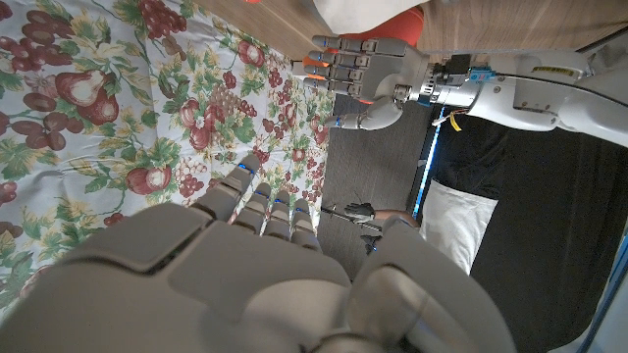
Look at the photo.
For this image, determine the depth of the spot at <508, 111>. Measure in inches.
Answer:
approximately 11 inches
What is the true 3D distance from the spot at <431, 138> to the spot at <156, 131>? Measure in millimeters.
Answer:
approximately 1855 millimeters
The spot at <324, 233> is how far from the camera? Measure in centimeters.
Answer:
approximately 225 centimeters
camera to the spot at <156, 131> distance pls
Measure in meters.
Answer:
approximately 0.48 meters
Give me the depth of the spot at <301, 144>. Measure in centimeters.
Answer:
approximately 98 centimeters
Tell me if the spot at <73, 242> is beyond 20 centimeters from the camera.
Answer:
yes
